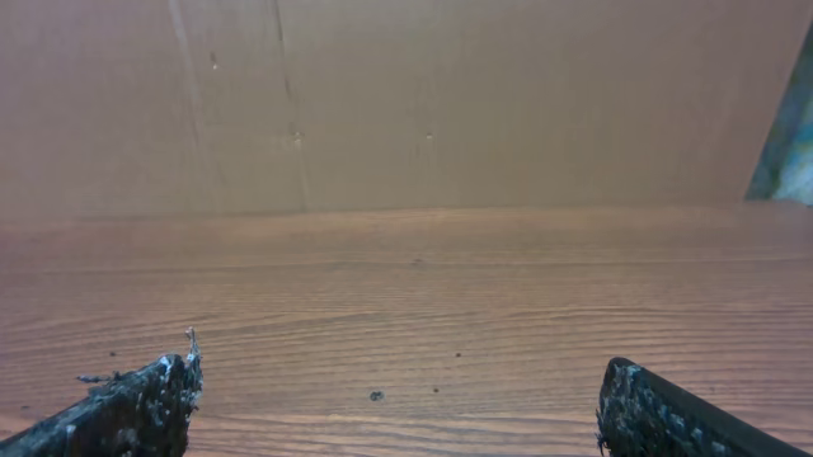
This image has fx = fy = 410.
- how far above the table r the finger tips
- Around 18 centimeters.
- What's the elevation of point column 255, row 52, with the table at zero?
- Around 23 centimeters.
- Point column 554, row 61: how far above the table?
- Around 20 centimeters.
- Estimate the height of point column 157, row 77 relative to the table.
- Around 21 centimeters.
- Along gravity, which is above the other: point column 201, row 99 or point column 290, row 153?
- Point column 201, row 99.
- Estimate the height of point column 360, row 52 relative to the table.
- Around 22 centimeters.
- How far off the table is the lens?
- Around 25 centimeters.
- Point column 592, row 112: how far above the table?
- Around 13 centimeters.
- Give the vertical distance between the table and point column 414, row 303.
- Around 0 centimeters.
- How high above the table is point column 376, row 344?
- Around 0 centimeters.
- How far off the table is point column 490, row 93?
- Around 16 centimeters.
